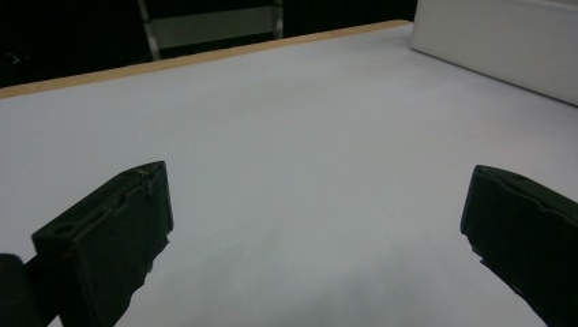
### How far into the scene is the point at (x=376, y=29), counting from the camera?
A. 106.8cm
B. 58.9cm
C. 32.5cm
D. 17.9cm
B.

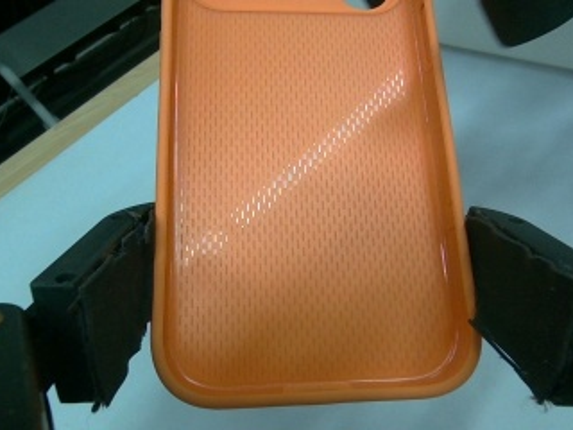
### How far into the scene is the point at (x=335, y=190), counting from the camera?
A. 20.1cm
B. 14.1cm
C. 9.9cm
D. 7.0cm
C.

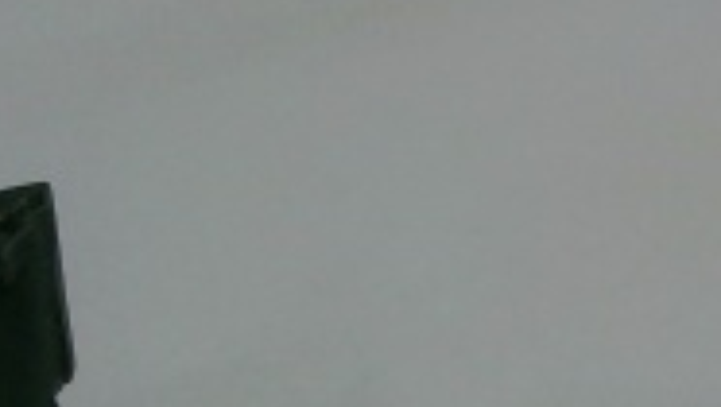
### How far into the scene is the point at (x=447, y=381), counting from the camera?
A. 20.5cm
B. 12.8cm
A.

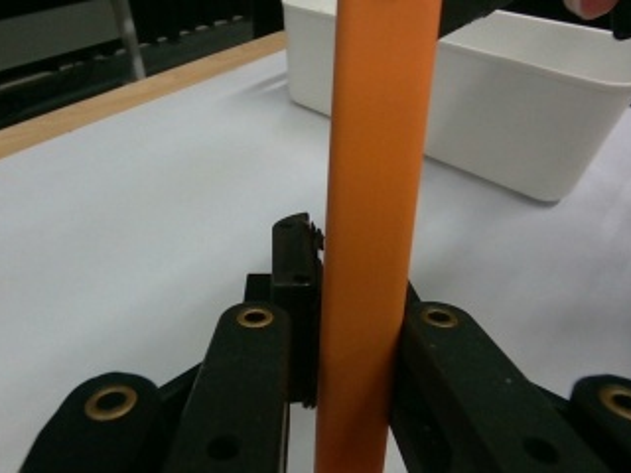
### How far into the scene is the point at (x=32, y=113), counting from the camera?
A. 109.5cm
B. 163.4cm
B.

